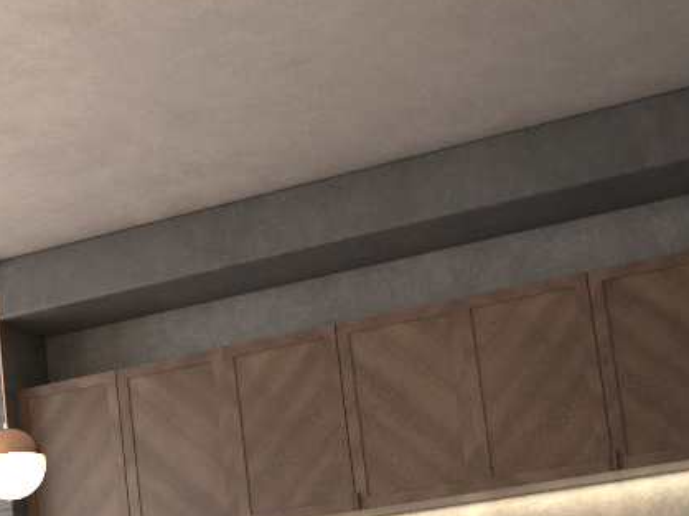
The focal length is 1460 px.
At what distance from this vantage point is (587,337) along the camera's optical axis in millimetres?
6358

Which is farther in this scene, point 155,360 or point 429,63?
point 155,360

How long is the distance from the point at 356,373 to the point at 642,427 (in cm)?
127

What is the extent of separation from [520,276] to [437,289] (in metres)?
0.38

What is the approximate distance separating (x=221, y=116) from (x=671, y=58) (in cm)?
176

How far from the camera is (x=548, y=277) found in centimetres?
684

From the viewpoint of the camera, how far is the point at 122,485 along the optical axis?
22.6 ft

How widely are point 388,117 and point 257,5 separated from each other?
4.07ft

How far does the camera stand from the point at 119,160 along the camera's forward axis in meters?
6.20

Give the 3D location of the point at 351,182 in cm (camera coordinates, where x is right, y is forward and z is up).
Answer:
(3, 672, 33)

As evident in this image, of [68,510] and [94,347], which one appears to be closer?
[68,510]

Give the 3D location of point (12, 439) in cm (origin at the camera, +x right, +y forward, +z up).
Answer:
(-108, 467, -58)

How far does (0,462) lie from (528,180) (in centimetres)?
280

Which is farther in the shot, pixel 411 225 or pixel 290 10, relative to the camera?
pixel 411 225

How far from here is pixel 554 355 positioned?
639 cm

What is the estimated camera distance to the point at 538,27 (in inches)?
220

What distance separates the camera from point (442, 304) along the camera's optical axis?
6.60 m

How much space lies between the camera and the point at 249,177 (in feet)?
21.7

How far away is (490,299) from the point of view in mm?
6533

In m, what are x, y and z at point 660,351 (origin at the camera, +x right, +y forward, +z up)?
(1.31, 6.25, -0.40)

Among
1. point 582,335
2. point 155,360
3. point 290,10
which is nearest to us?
point 290,10

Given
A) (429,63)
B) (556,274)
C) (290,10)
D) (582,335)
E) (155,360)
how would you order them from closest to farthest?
1. (290,10)
2. (429,63)
3. (582,335)
4. (556,274)
5. (155,360)

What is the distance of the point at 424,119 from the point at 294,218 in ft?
2.75
